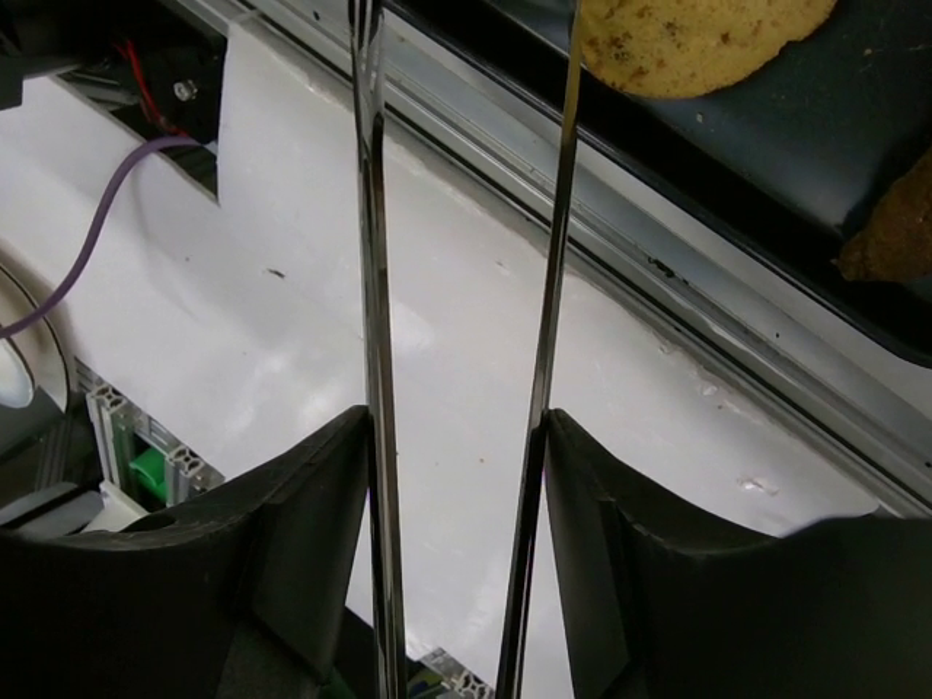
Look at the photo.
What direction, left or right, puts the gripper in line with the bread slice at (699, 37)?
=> right
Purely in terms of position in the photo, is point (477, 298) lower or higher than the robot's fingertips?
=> higher
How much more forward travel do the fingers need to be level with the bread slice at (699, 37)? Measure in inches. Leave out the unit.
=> 4.5
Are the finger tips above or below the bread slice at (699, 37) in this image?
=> below
